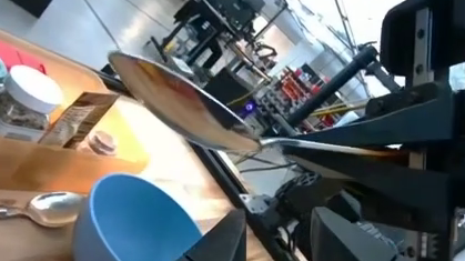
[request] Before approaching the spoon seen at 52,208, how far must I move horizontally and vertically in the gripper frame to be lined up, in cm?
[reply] The gripper should go 19.8 cm to the left and 10.6 cm down.
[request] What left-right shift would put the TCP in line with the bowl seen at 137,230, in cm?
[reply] I'd say 13.4 cm to the left.
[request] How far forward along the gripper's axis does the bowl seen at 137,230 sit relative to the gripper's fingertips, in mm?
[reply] The bowl seen at 137,230 is 252 mm ahead.
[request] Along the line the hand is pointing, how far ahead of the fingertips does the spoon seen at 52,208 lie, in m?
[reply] Still 0.210 m.
